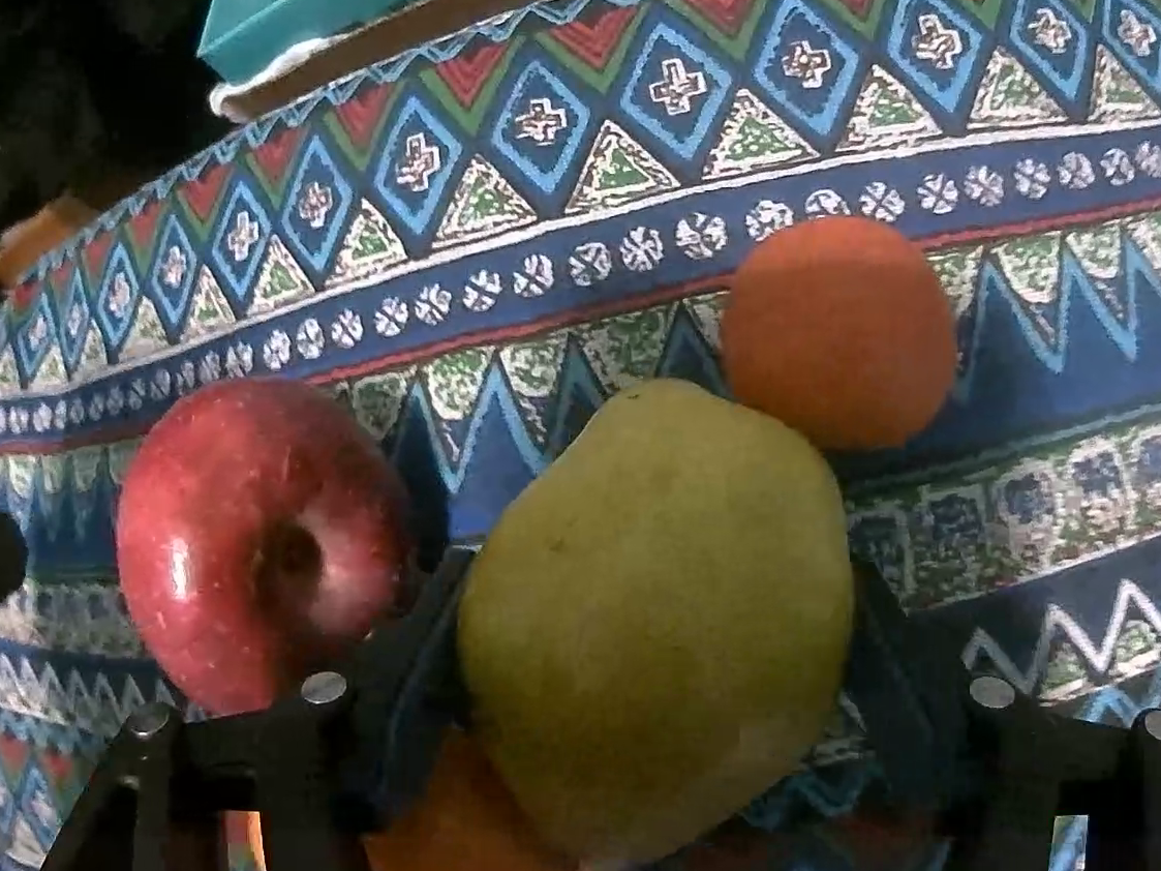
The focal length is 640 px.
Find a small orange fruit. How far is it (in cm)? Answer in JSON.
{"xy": [836, 329], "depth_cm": 10.1}
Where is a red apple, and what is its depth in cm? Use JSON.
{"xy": [262, 520], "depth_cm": 9.4}
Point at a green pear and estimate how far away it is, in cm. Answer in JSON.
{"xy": [659, 604], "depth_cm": 7.8}
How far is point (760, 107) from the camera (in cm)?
14.7
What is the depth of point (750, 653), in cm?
7.8
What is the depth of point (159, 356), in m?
0.173
